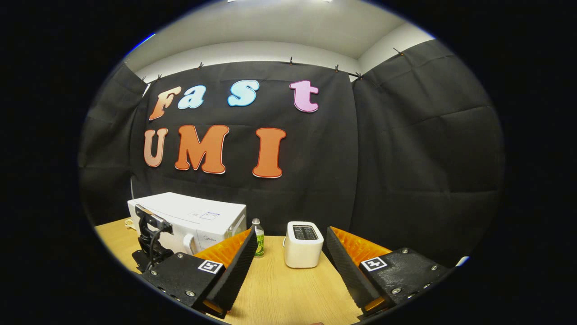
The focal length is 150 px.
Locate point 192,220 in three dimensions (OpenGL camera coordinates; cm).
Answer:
(-25.6, -16.2, -28.9)

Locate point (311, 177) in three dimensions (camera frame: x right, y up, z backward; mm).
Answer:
(116, -67, -753)

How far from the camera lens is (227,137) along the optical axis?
0.70 metres

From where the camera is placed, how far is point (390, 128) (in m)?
0.62

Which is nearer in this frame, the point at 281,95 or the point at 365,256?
the point at 365,256

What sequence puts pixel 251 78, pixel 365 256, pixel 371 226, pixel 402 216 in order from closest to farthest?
pixel 365 256 < pixel 402 216 < pixel 371 226 < pixel 251 78

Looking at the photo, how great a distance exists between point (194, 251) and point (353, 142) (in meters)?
0.94

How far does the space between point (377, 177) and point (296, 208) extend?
1.582ft

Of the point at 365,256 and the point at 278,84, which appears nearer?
the point at 365,256

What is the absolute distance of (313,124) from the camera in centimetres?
77.0

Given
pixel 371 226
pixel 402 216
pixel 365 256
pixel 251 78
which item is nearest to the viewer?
pixel 365 256

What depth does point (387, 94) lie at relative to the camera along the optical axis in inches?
24.40

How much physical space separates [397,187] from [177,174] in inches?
46.85

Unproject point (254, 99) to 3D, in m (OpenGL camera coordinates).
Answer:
(-0.202, 0.439, -0.732)

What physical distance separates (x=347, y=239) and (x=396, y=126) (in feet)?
2.51

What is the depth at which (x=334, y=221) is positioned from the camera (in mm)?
755

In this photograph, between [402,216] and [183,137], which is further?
[183,137]

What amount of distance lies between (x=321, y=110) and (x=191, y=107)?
31.94 inches

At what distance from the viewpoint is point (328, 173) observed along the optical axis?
765 mm

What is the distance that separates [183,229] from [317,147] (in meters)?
0.72

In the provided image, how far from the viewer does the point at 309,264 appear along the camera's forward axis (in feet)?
1.25

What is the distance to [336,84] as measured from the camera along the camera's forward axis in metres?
0.83

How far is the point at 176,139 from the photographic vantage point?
656 millimetres
